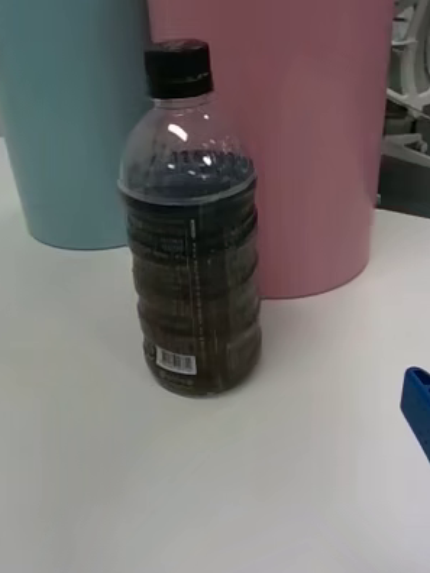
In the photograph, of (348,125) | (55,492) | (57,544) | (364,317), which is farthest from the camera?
(364,317)

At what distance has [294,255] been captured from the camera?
37.5 cm

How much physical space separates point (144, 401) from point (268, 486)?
0.280ft

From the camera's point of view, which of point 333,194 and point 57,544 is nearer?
point 57,544

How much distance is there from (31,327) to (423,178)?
2412 mm

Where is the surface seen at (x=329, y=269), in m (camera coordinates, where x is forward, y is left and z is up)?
(0.390, -0.077, 0.012)

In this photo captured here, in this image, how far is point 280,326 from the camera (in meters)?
0.372

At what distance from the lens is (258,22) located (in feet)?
0.948

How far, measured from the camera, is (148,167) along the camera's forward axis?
25.5 centimetres

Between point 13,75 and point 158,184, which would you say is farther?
point 13,75

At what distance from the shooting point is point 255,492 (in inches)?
10.64

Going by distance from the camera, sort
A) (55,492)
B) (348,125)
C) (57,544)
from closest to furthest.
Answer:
(57,544) → (55,492) → (348,125)

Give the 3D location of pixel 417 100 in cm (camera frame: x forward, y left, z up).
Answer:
(215.5, -78.1, 71.8)

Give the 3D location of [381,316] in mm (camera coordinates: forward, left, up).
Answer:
(374, -107, -18)

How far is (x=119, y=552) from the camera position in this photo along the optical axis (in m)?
0.249

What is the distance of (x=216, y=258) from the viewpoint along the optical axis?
0.893 ft

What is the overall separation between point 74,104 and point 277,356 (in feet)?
0.736

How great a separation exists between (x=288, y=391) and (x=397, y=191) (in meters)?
2.248

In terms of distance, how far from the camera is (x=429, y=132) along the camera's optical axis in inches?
117.64

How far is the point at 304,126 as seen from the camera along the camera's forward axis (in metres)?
0.324

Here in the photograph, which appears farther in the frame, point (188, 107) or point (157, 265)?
point (157, 265)

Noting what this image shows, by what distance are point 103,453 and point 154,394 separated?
0.152 ft

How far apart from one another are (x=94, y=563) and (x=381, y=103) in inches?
11.77
